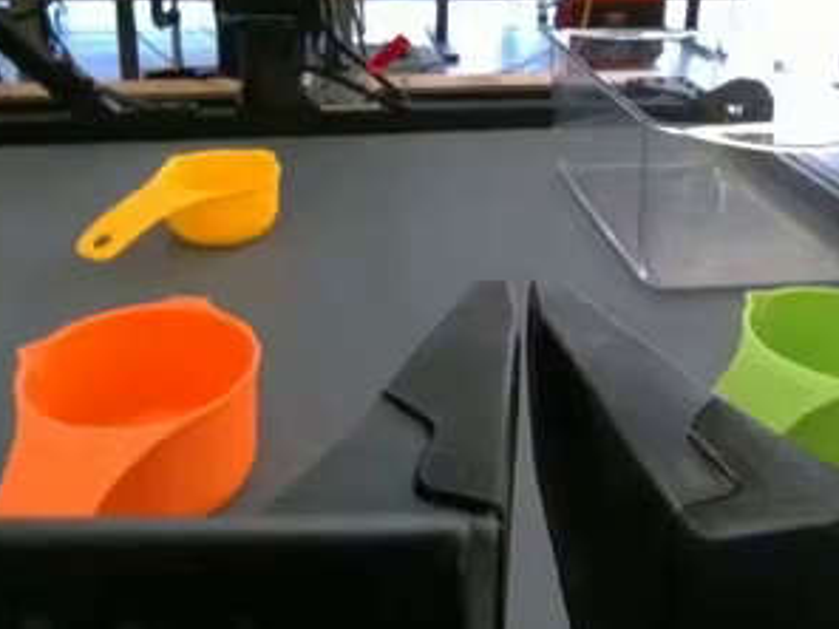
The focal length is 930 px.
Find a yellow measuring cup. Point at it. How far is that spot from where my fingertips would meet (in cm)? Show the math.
Where the fingertips would meet: pixel (544, 340), depth ≈ 10.9 cm
Yellow measuring cup: pixel (214, 191), depth ≈ 56.0 cm
Ahead = object depth − fingertip depth = 56.0 − 10.9 = 45.1 cm
Right of the fingertips ≈ -15.6 cm
Down from the fingertips ≈ -1.3 cm
Straight-line distance = √(ahead² + right² + down²) = √(45.1² + (-15.6)² + (-1.3)²) = 47.7 cm
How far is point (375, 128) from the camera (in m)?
0.811
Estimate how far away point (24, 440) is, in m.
0.303
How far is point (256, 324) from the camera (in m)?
0.500
